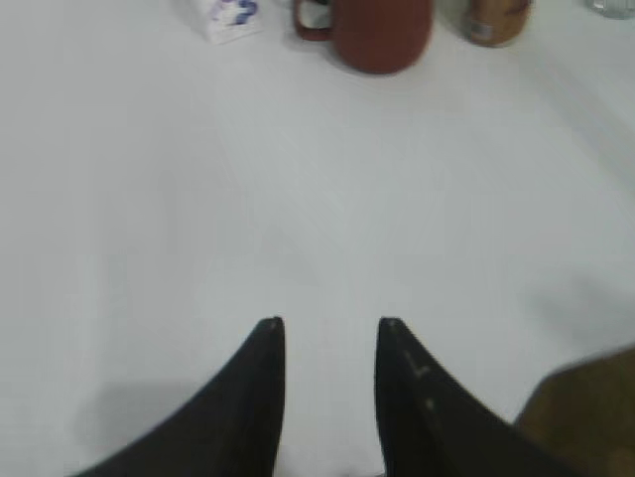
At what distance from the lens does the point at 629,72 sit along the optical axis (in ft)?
1.36

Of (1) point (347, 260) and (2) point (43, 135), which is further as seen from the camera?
(2) point (43, 135)

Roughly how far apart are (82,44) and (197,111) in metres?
0.17

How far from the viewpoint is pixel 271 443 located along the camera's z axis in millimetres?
98

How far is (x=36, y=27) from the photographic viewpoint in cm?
50.7

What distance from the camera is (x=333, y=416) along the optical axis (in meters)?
0.27

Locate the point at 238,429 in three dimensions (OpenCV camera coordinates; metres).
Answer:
(-0.012, 0.031, 0.072)

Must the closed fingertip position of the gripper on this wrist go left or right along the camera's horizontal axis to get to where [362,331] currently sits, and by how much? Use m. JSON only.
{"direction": "right", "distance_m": 0.025}

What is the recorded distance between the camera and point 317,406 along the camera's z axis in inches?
10.68

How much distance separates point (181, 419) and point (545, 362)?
0.842ft

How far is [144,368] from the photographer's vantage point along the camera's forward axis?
290 millimetres

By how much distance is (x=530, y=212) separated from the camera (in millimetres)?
338

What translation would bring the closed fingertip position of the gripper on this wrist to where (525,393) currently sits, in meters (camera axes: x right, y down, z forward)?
(0.111, 0.062, 0.149)

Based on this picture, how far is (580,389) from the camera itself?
26.9cm

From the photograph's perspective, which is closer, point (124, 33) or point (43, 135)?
point (43, 135)

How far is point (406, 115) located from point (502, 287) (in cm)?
16.4

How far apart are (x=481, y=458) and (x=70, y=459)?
0.882 ft

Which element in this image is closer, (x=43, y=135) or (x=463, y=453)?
(x=463, y=453)

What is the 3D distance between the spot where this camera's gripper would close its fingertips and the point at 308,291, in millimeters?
193

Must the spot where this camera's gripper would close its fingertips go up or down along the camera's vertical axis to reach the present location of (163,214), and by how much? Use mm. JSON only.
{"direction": "up", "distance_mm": 37}

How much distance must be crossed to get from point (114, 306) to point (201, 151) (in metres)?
0.14

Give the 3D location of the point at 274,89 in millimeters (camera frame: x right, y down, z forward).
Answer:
(-38, -116, 430)

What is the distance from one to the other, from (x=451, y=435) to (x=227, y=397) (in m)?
0.04

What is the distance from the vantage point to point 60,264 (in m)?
0.34

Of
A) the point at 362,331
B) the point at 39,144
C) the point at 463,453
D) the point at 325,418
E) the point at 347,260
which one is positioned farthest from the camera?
the point at 39,144

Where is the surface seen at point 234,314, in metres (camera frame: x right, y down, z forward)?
(-0.052, 0.058, 0.306)

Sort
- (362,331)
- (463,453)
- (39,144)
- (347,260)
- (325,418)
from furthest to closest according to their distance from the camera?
(39,144), (347,260), (362,331), (325,418), (463,453)
